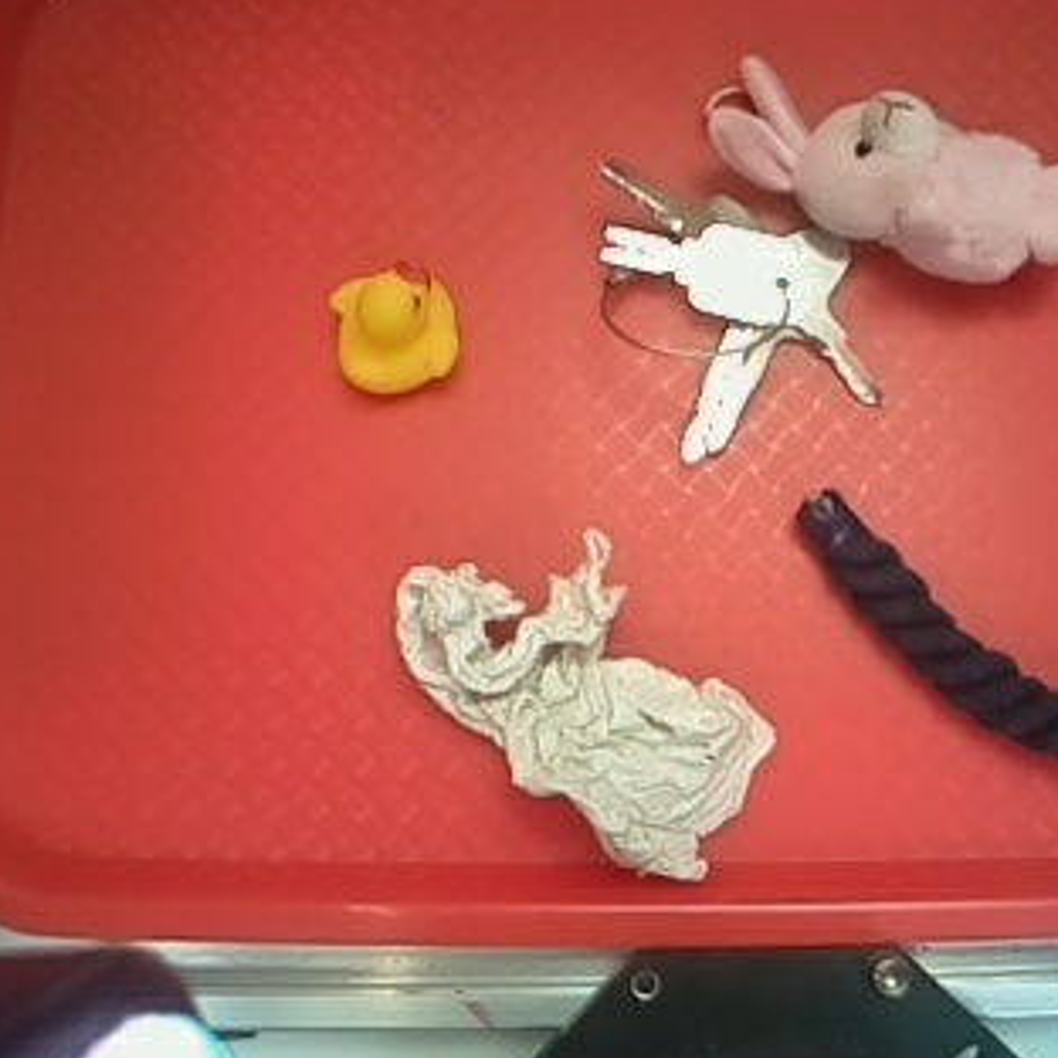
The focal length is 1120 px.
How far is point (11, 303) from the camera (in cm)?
29.6
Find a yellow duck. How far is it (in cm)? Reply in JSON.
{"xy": [395, 330], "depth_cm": 28.2}
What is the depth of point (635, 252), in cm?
29.4
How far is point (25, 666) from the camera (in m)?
0.285
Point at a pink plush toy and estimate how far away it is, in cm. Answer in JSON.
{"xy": [941, 181], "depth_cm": 27.4}
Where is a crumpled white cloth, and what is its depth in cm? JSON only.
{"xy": [588, 710], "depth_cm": 27.1}
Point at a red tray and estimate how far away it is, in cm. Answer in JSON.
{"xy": [79, 761], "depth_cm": 28.2}
